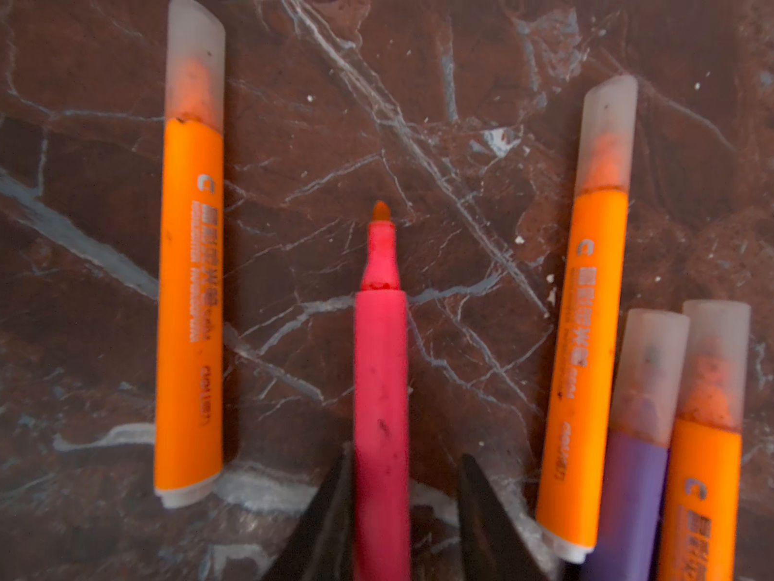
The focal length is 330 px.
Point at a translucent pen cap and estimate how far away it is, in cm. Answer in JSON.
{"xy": [609, 110], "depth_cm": 10.3}
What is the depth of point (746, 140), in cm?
11.8
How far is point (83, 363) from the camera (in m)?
0.10
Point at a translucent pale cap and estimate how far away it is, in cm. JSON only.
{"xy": [645, 396], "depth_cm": 9.5}
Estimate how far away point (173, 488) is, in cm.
8.2
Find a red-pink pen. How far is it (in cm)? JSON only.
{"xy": [380, 329], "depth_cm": 8.7}
